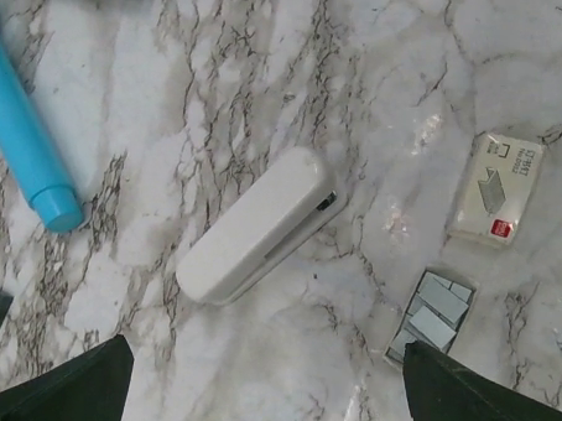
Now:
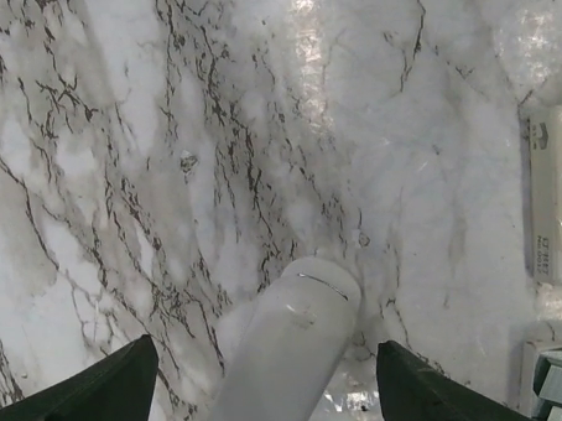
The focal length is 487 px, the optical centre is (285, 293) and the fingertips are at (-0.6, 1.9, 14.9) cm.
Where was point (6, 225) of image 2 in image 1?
[170, 91]
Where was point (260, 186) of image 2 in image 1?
[320, 125]
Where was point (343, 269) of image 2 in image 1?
[343, 187]
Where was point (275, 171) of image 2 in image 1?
[332, 120]
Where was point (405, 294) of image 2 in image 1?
[370, 215]
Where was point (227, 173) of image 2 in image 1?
[306, 111]
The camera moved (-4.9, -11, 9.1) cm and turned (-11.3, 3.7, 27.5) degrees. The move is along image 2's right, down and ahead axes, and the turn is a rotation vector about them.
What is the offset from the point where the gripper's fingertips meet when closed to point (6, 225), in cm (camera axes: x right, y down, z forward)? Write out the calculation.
Same point in image 1: (170, 91)
Lens distortion: small
With the camera's turn undone = (170, 91) rotated by (11.3, -3.7, -27.5) degrees = (9, 61)
Parallax in y = 61 − 225 = -164 px
Pixels from centre = 61 − 293 = -232 px
Depth = (focal length × move down − pixels from centre × move ahead) / parallax = (487 × (-11) − (-232) × 9.1) / (-164) = (-5357 − (-2111.2)) / (-164) = -3245.8 / (-164) = 19.8 cm
Right of the camera ≈ -11.5 cm
Down from the camera ≈ -2.8 cm
Offset = (right, down, depth) − fingertips = (-11.5, -2.8, 19.8) − (-0.6, 1.9, 14.9) = (-10.9, -4.7, 4.9) cm
Would closing now pinch that exact spot? no
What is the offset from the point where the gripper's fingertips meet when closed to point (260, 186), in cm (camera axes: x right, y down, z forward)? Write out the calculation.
Same point in image 1: (320, 125)
Lens distortion: small
With the camera's turn undone = (320, 125) rotated by (11.3, -3.7, -27.5) degrees = (178, 22)
Parallax in y = 22 − 186 = -164 px
Pixels from centre = 22 − 293 = -271 px
Depth = (focal length × move down − pixels from centre × move ahead) / parallax = (487 × (-11) − (-271) × 9.1) / (-164) = (-5357 − (-2466.1)) / (-164) = -2890.9 / (-164) = 17.6 cm
Right of the camera = (x − centre x) × depth / focal length = (260 − 285) × 17.6 / 487 = -0.9 cm
Down from the camera = (y − centre y) × depth / focal length = (186 − 293) × 17.6 / 487 = -3.9 cm
Offset = (right, down, depth) − fingertips = (-0.9, -3.9, 17.6) − (-0.6, 1.9, 14.9) = (-0.3, -5.8, 2.7) cm
Would closing now pinch that exact spot? no
